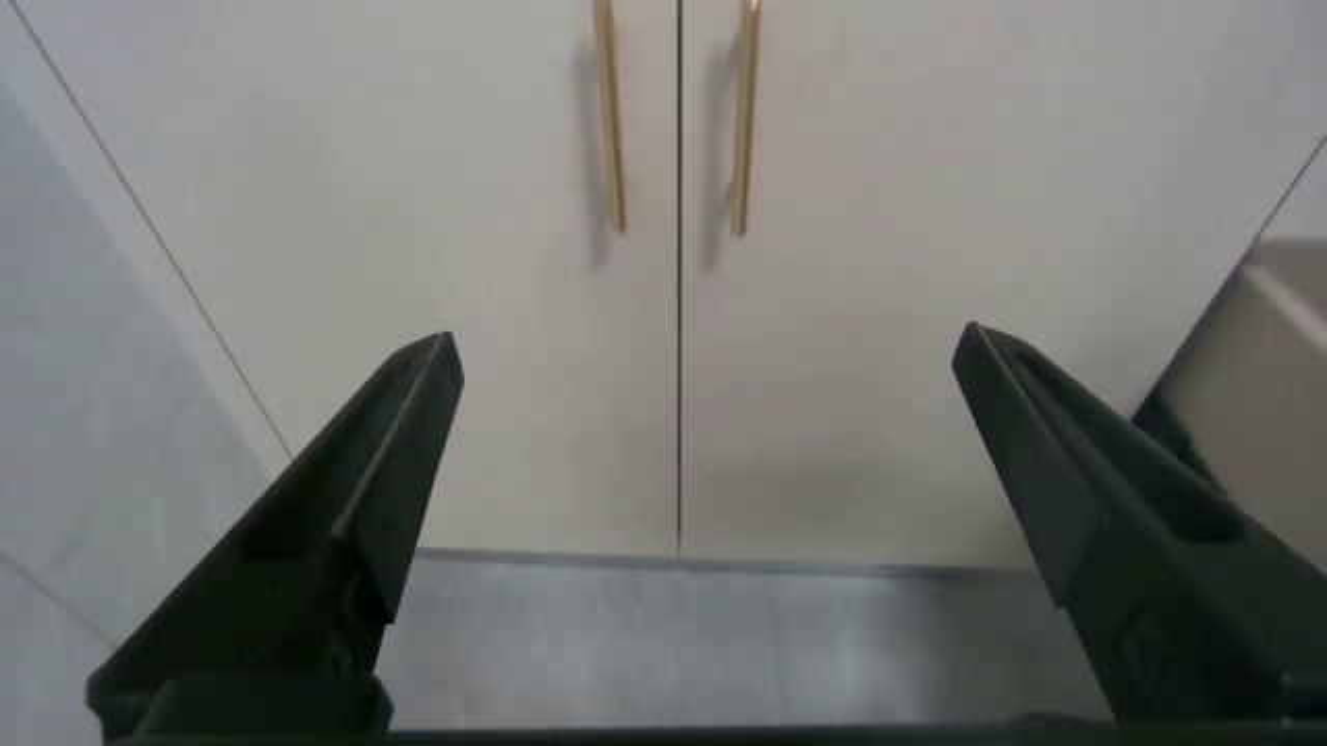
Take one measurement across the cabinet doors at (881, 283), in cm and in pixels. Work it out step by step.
True size ≈ 40.0 cm
Edges: (683, 283), (1222, 283)
Apparent size = 1222 − 683 = 539 px
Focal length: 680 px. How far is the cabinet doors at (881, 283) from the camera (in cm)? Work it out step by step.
Depth = focal length × true size / apparent size = 680 × 40.0 / 539 = 50.5 cm
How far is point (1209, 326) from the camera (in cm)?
53.5
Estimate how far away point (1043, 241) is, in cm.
47.4
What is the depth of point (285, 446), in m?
0.654
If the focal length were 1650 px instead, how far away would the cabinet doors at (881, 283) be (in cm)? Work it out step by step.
Depth = focal length × true size / apparent size = 1650 × 40.0 / 539 = 122.4 cm
